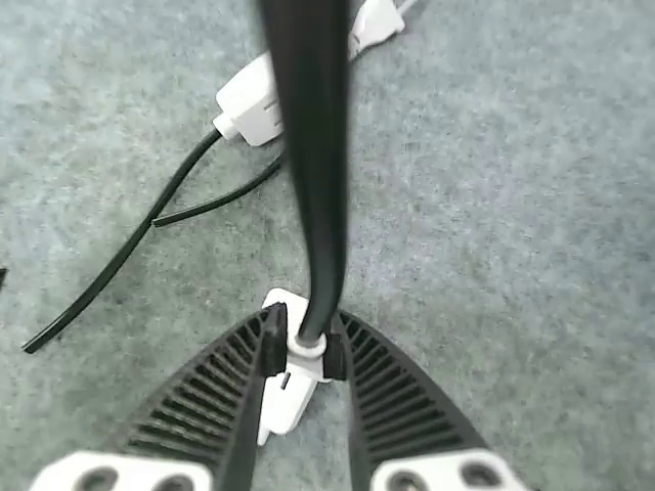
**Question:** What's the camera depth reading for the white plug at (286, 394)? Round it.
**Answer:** 18cm

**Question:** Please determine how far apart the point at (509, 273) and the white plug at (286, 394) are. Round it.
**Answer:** 11cm

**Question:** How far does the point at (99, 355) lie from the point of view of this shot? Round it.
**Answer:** 21cm

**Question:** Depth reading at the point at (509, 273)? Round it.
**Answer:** 21cm

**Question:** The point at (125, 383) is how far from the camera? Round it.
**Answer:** 21cm

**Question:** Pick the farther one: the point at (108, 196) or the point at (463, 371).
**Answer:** The point at (108, 196)

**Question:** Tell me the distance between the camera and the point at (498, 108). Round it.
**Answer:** 23cm

